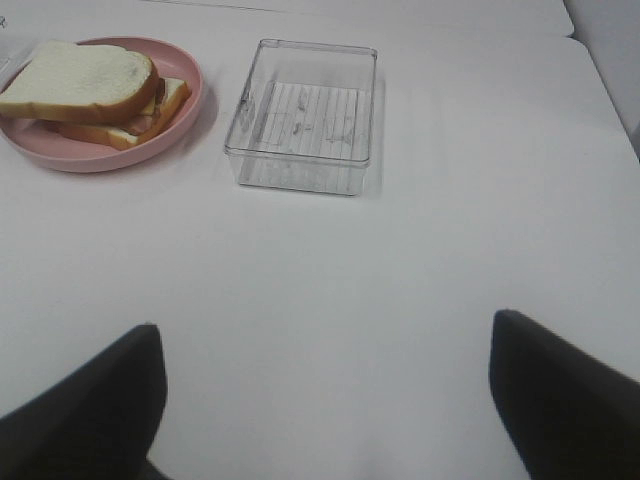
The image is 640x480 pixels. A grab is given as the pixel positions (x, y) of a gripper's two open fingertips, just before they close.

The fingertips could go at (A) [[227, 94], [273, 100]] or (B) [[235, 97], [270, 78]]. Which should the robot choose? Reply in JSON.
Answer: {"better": "A", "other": "off_balance"}

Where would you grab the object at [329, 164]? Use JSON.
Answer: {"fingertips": [[233, 102], [266, 107]]}

